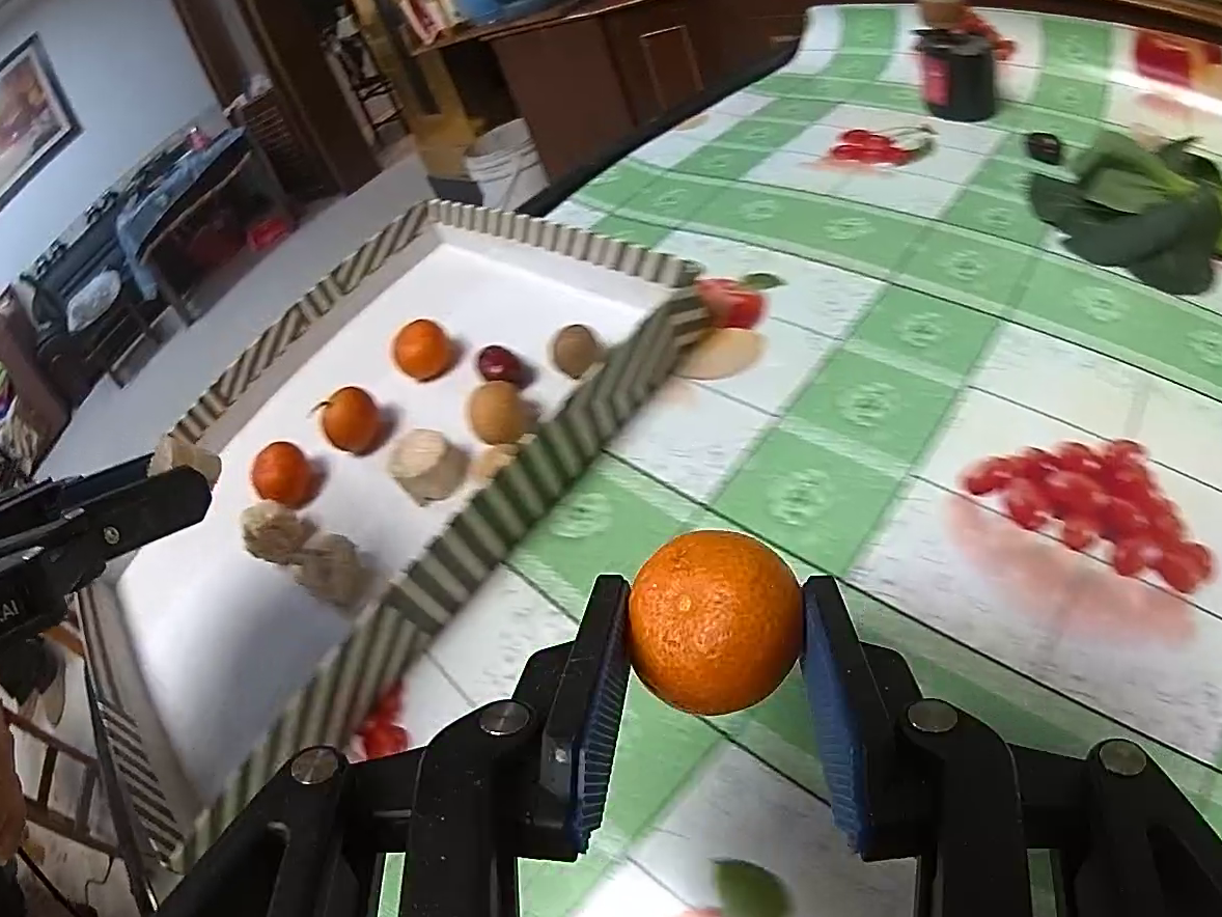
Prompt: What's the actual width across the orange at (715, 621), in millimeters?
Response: 30 mm

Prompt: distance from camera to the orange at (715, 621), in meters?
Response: 0.102 m

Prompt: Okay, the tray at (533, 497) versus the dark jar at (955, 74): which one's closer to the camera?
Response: the tray

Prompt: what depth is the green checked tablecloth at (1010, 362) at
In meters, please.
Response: 0.238 m

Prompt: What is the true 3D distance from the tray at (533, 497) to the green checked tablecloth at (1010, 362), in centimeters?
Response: 19.7 cm

